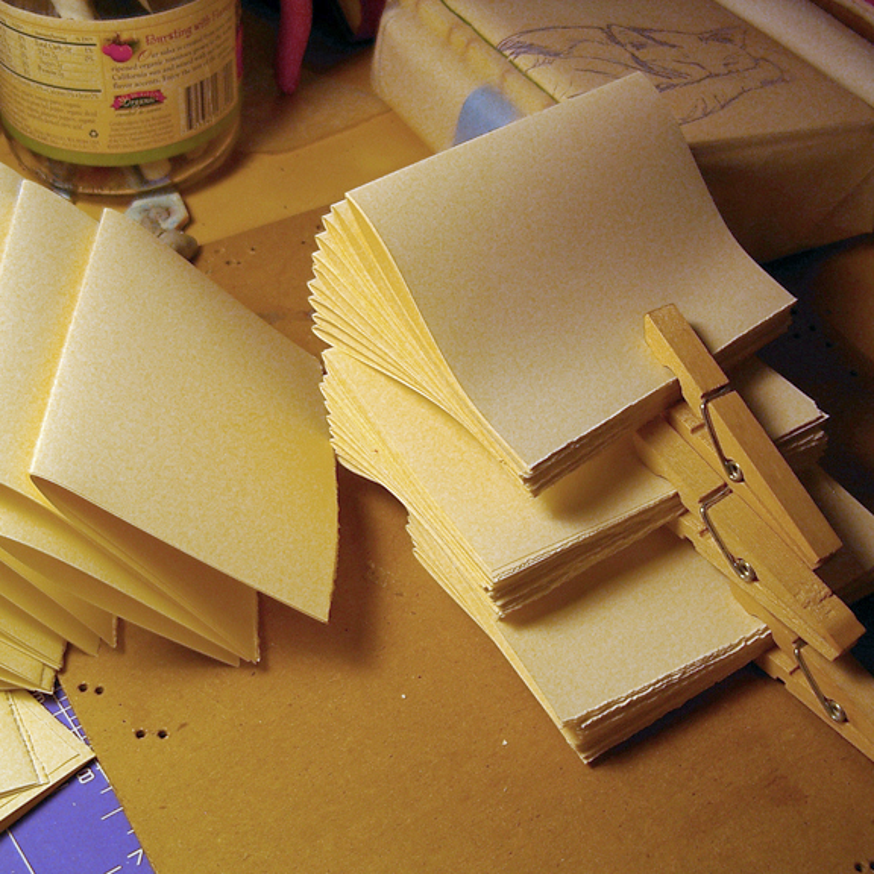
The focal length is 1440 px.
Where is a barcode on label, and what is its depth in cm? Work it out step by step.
Location: (208, 99)
Edges: (182, 126), (232, 62)
Size in the image = √((232 − 182)² + (126 − 62)²) = 81 px
Physical size ≈ 2.7 cm
Distance from the camera = focal length × physical size / size in the image = 1440 × 2.7 / 81 = 48.0 cm
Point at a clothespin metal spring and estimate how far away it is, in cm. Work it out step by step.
Location: (715, 437)
Edges: (710, 390), (732, 481)
Size in the image = √((732 − 710)² + (481 − 390)²) = 94 px
Physical size ≈ 2.5 cm
Distance from the camera = focal length × physical size / size in the image = 1440 × 2.5 / 94 = 38.3 cm
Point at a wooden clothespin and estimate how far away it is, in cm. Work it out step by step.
Location: (738, 439)
Edges: (650, 314), (823, 560)
Size in the image = √((823 − 650)² + (560 − 314)²) = 301 px
Physical size ≈ 7.8 cm
Distance from the camera = focal length × physical size / size in the image = 1440 × 7.8 / 301 = 37.3 cm
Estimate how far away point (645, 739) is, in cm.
39.5
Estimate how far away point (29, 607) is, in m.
0.381
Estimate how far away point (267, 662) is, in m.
0.404
